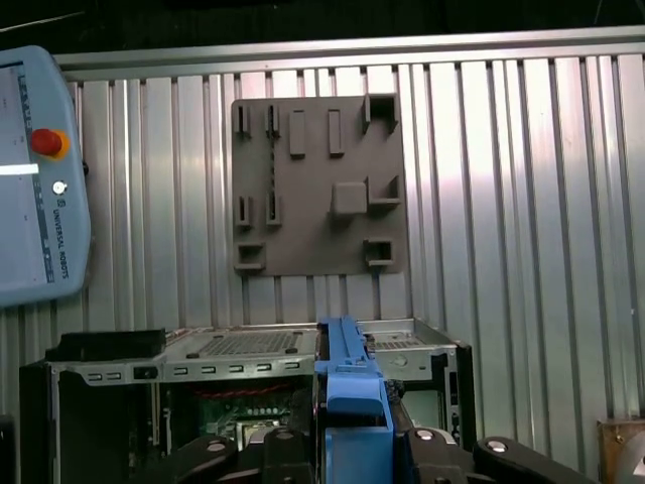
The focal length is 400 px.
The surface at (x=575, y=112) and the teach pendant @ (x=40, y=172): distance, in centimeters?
About 64.9 cm.
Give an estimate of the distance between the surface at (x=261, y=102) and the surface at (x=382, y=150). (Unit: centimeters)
About 16.0 cm.
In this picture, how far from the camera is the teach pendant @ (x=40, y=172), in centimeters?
About 45.2 cm.
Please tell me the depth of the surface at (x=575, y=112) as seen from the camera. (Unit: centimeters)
About 49.7 cm.
